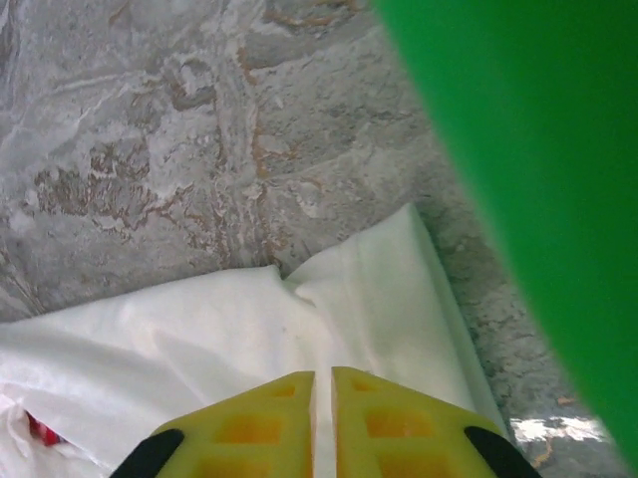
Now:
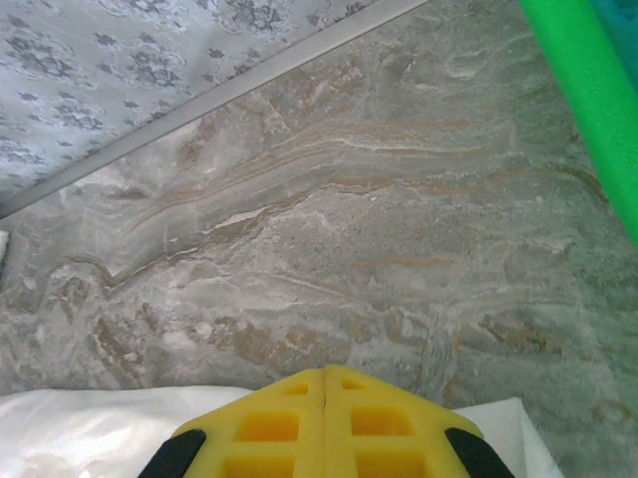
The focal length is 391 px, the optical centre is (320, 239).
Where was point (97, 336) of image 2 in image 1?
out of view
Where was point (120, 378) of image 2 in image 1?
[4, 285]
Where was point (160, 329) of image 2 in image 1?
[4, 217]
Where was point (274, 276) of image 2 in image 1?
[53, 92]
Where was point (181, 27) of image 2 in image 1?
out of view
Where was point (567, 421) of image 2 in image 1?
[410, 118]
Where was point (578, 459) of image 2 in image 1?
[435, 172]
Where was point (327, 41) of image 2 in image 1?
out of view
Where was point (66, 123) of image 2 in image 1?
out of view
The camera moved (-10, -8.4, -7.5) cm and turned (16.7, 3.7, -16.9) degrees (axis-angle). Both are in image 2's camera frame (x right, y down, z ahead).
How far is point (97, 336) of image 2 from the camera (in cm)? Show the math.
Same point in image 1: out of view, so can't triangulate
Depth ~ 38.0 cm
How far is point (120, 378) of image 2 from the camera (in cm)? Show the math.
Same point in image 1: (4, 285)
Lens distortion: small
Without the rotation = (4, 285) rotated by (-16.7, -3.7, 16.9) degrees = (-73, 300)
Disparity in x = -73 - 120 = -193 px
Pixels from centre = -73 - 320 = -393 px
Depth = (focal length * move right - pixels from centre * move ahead) / disparity = (391 * (-10) - (-393) * (-7.5)) / (-193) = (-3910 - 2947.5) / (-193) = -6857.5 / (-193) = 35.5 cm
